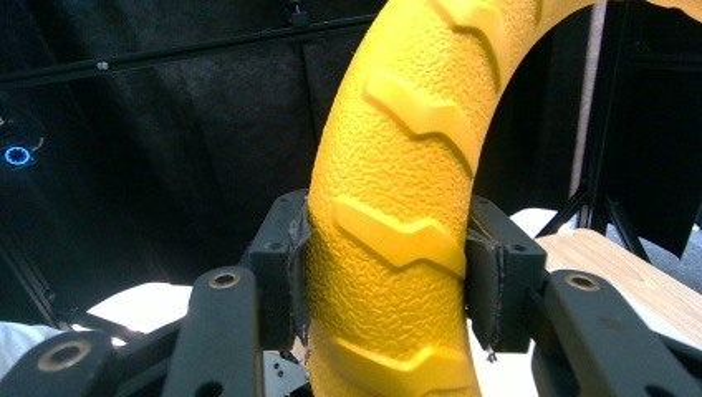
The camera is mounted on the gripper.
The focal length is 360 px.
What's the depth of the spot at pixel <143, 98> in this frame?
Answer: 1.062 metres
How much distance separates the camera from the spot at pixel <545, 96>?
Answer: 1.298 metres
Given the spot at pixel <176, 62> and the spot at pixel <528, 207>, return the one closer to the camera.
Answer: the spot at pixel <176, 62>
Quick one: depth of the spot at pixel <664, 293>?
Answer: 0.480 metres
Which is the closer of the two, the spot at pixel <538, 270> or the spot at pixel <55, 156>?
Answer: the spot at pixel <538, 270>
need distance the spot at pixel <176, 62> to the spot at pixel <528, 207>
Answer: 1.412 metres
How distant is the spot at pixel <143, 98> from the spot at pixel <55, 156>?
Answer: 0.351 metres
